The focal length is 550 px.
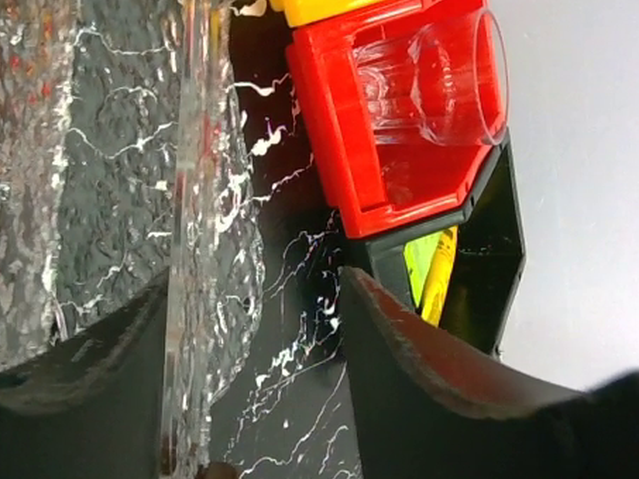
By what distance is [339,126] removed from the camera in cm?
29.6

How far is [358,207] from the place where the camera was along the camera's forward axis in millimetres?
314

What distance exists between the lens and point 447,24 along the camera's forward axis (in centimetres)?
34.3

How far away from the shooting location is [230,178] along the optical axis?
267 mm

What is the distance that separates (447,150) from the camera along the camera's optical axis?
380 millimetres

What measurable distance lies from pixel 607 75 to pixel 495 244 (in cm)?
20.6

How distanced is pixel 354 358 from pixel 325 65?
19.8cm

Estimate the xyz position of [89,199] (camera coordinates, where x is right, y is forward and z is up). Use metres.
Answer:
(-0.086, 0.198, 0.015)

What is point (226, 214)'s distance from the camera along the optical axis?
0.265 metres

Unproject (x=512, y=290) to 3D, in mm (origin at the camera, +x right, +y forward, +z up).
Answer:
(148, 441, -39)

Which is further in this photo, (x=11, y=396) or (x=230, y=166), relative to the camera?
(x=230, y=166)

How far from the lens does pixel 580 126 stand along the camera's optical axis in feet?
1.840

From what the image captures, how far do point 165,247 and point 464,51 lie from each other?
0.725 feet

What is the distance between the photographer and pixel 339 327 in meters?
0.362

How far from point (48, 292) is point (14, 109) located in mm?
67

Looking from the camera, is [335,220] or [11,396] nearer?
[11,396]

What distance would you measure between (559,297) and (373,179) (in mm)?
429

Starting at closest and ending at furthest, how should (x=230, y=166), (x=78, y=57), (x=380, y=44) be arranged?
(x=78, y=57)
(x=230, y=166)
(x=380, y=44)

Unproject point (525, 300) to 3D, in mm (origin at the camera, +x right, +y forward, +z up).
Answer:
(240, 674, -71)

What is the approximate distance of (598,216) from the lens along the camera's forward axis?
23.29 inches

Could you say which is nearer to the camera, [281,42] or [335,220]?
[281,42]

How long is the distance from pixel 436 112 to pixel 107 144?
8.34 inches

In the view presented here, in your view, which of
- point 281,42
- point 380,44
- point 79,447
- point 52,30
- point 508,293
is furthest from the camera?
point 508,293
